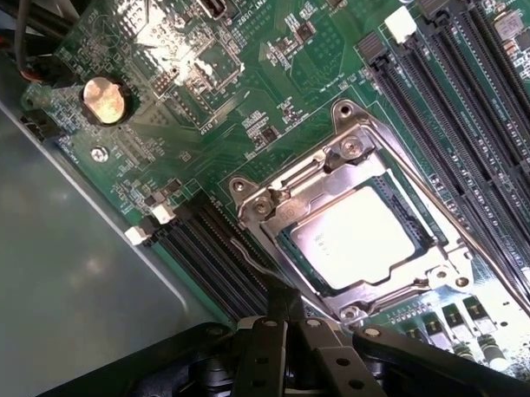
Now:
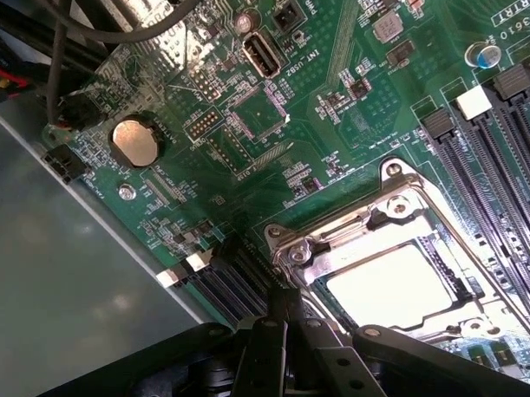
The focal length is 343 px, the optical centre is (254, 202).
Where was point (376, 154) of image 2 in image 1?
[327, 97]
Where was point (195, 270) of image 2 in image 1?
[161, 222]
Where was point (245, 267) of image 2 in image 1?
[213, 225]
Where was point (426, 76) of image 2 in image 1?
[364, 15]
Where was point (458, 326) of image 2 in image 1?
[426, 278]
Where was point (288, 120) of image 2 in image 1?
[243, 68]
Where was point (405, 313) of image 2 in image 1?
[372, 266]
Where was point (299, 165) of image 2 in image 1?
[257, 114]
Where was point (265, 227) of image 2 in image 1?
[230, 181]
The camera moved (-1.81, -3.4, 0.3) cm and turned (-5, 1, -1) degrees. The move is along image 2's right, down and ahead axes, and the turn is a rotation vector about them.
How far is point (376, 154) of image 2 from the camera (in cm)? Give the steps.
Same point in image 1: (327, 97)
Lens distortion: small
Corrected for the turn = (327, 97) rotated by (5, -1, 1) degrees = (325, 65)
Shift in y = 65 − 154 = -89 px
Pixels from centre = 65 − 202 = -137 px
Depth = (focal length × move down − pixels from centre × move ahead) ÷ shift = (343 × (-3.4) − (-137) × 0.3) ÷ (-89) = (-1166.2 − (-41.1)) ÷ (-89) = -1125.1 ÷ (-89) = 12.6 cm
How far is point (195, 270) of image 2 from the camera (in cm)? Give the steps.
Same point in image 1: (161, 222)
Lens distortion: small
Corrected for the turn = (161, 222) rotated by (5, -1, 1) degrees = (155, 190)
Shift in y = 190 − 270 = -80 px
Pixels from centre = 190 − 202 = -12 px
Depth = (focal length × move down − pixels from centre × move ahead) ÷ shift = (343 × (-3.4) − (-12) × 0.3) ÷ (-80) = (-1166.2 − (-3.6)) ÷ (-80) = -1162.6 ÷ (-80) = 14.5 cm
